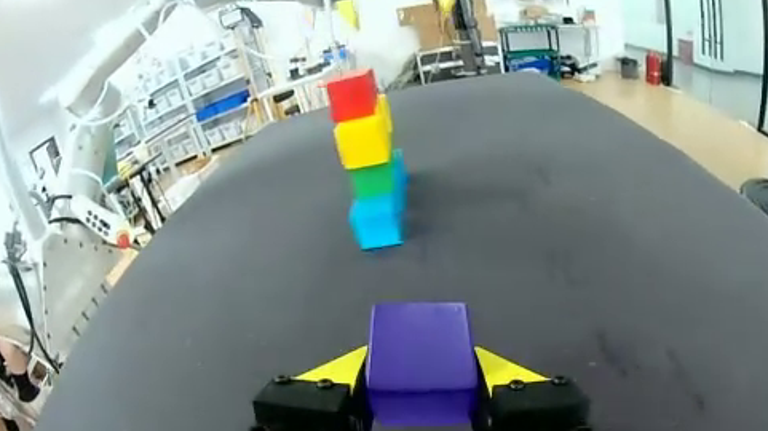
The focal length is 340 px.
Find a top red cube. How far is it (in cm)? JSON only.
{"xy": [353, 90], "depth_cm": 21.2}
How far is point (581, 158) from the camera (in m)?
0.314
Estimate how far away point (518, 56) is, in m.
3.705
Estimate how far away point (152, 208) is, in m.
1.177
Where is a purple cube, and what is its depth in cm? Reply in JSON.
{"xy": [420, 359], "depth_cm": 9.2}
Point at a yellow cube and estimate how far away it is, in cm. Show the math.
Pixel: (361, 138)
Opposite edges: (337, 147), (388, 135)
Apparent size = √((388 - 337)² + (147 - 135)²) = 52 px
Actual size ≈ 3.6 cm
Distance = focal length · actual size / apparent size = 340 · 3.6 / 52 = 23.5 cm
